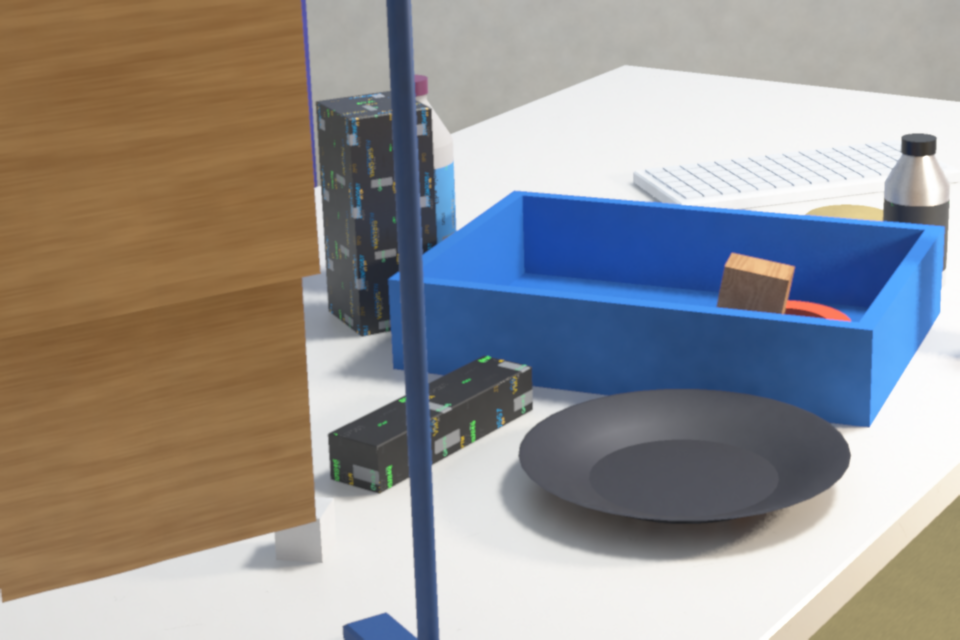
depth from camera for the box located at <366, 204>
1.66 m
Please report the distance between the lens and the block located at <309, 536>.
1.30 m
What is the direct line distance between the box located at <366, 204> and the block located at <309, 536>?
0.43 m
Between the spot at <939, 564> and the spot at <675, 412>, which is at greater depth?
the spot at <939, 564>
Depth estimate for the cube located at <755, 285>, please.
1.57 m
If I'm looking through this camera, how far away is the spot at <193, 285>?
0.99 m
